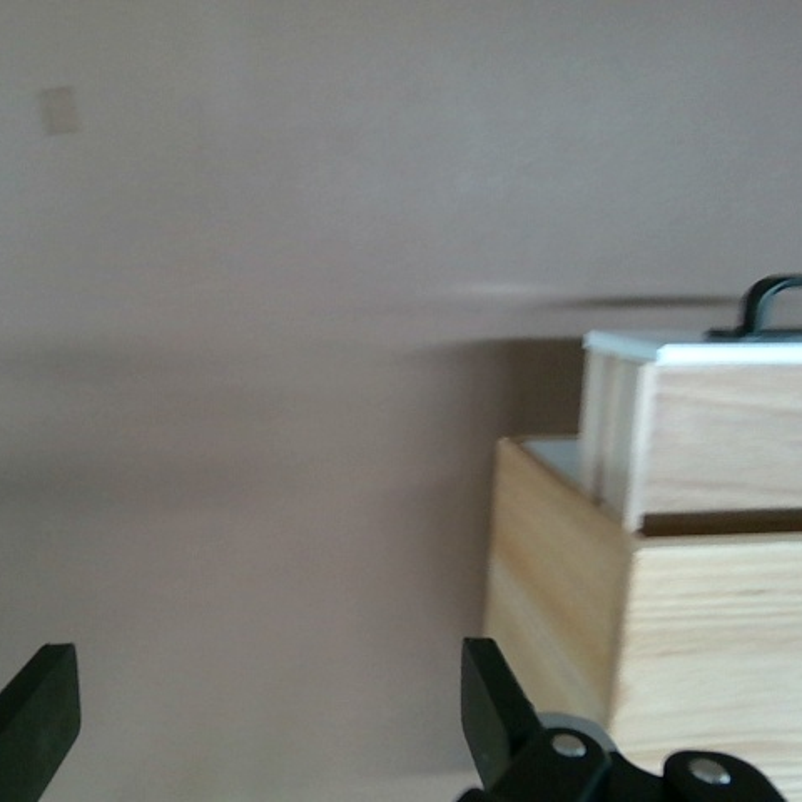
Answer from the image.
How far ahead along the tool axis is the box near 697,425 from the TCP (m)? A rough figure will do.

0.20 metres

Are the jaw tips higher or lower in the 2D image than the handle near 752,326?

lower

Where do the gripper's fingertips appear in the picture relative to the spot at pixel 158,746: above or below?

above

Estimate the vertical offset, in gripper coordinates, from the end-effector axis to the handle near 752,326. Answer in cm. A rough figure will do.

9 centimetres up

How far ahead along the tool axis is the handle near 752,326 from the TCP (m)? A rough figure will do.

0.22 metres

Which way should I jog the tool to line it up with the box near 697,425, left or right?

right

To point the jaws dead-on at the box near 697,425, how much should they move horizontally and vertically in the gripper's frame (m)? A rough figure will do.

0.22 metres right, 0.04 metres up

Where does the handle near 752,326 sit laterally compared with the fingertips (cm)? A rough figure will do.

26 centimetres right

